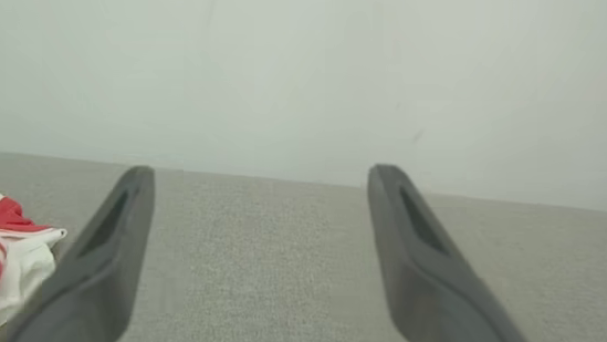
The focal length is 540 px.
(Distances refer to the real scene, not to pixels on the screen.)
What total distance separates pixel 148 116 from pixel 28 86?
0.145 metres

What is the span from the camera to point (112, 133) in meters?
0.638

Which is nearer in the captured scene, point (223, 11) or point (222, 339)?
point (222, 339)

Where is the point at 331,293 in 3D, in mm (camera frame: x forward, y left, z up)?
(350, -17, -79)

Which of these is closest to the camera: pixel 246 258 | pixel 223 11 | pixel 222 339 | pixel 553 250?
pixel 222 339

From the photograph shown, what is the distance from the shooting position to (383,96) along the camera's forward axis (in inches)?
25.88

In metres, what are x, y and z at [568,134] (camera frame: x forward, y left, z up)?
(0.702, -0.331, 0.046)

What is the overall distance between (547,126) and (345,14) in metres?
0.294

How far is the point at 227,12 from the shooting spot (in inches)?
23.63

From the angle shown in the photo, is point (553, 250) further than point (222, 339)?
Yes

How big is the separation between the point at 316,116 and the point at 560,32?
0.298 meters

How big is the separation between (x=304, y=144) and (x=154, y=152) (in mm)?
186

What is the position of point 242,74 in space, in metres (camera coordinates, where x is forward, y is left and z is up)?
(0.629, 0.072, 0.113)

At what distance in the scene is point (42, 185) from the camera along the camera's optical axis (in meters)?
0.431

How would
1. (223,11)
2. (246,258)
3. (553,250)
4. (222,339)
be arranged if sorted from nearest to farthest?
(222,339), (246,258), (553,250), (223,11)

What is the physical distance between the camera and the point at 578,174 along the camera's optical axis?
725mm

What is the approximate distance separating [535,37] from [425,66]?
131mm

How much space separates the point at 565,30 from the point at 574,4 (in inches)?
1.15

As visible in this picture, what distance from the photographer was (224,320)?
31.0 centimetres

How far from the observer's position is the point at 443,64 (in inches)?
25.58

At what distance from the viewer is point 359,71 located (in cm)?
64.2

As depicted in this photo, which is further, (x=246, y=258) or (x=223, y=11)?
(x=223, y=11)

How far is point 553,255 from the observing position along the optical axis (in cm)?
44.8
